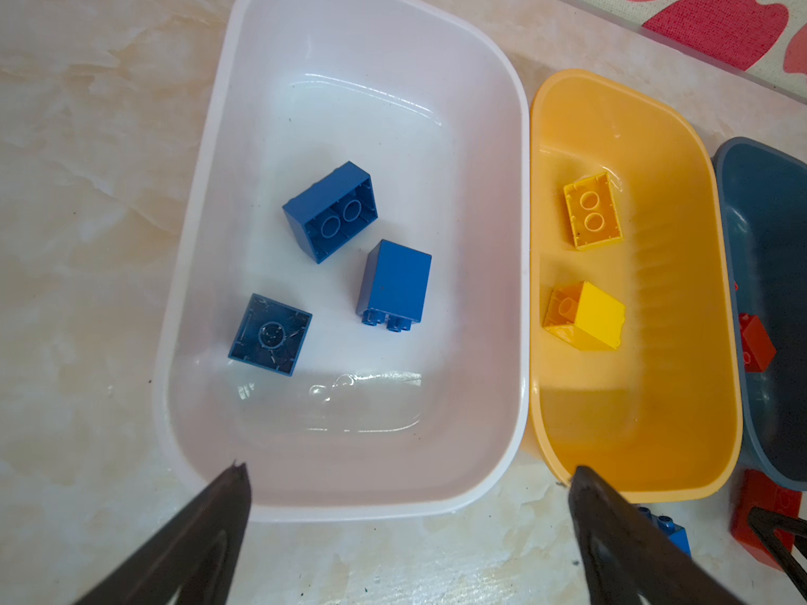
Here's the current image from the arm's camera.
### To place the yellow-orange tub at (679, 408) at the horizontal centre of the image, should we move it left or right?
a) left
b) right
a) left

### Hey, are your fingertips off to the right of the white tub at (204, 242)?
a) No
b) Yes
b) Yes

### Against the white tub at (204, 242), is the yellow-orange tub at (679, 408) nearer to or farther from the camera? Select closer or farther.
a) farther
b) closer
a) farther

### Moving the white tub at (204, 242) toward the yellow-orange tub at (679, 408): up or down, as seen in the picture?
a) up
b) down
b) down

